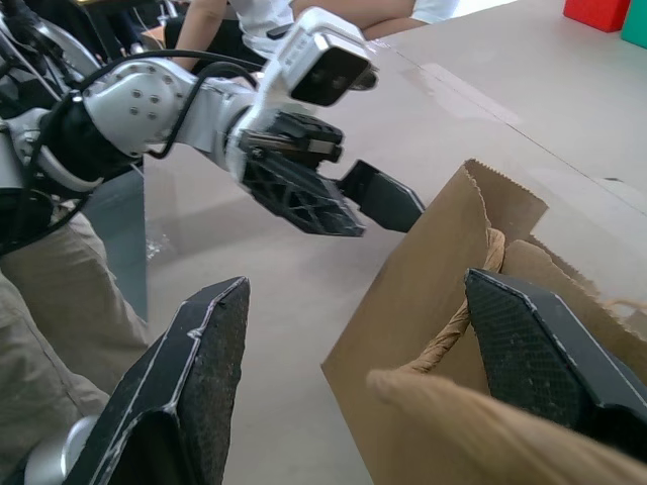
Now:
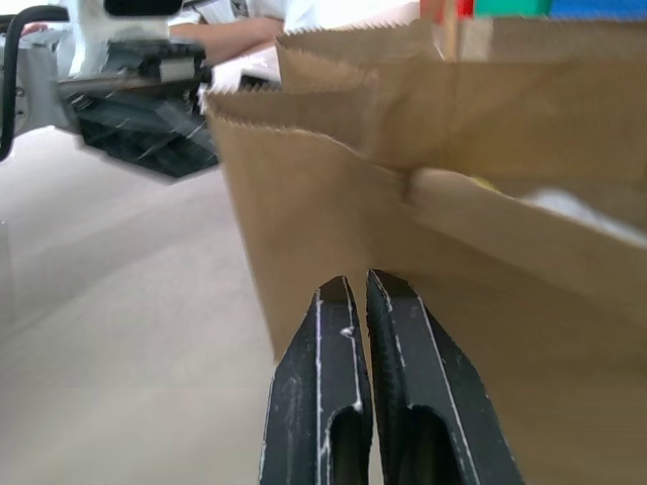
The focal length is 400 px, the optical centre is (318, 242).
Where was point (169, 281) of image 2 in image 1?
[298, 244]
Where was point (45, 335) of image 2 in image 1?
[204, 268]
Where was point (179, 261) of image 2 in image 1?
hidden
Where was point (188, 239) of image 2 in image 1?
hidden
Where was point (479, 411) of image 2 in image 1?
on the gripper
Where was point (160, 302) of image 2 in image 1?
[290, 260]
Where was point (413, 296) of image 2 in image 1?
on the gripper
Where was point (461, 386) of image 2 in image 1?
on the gripper
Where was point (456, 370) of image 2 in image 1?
on the gripper
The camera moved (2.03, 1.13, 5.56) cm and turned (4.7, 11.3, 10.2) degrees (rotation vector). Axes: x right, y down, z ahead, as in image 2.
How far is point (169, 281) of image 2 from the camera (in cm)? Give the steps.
In image 1: (298, 244)
Lens distortion: small
Corrected for the turn = (298, 244) rotated by (-4.7, -11.3, -10.2) degrees = (221, 288)
Parallax in x = 221 - 169 = 52 px
Pixels from centre = 221 - 318 = -97 px
Depth = (focal length * move right - pixels from centre * move ahead) / parallax = (400 * 2.03 - (-97) * 5.56) / 52 = (812 - (-539.32)) / 52 = 1351.32 / 52 = 26.0 cm
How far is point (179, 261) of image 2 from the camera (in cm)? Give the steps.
In image 1: hidden, so can't triangulate
Depth ~ 27.0 cm
